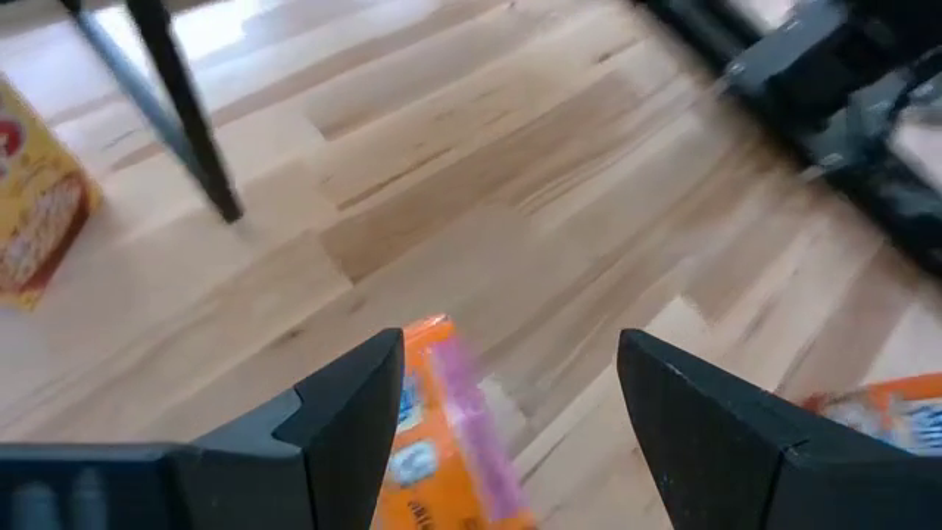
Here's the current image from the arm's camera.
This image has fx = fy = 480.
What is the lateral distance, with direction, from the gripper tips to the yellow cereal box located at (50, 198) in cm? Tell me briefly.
About 21.3 cm to the left, I think.

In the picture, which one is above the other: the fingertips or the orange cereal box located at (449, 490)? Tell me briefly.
In the picture, the fingertips are above the orange cereal box located at (449, 490).

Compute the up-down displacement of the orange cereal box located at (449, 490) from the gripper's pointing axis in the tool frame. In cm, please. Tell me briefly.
4.9 cm down in the tool frame.

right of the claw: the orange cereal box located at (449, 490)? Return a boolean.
false

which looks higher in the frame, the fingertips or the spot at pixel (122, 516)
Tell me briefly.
The fingertips are higher in the frame.

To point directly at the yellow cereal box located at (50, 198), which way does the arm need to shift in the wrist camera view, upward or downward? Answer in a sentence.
Camera frame says up.

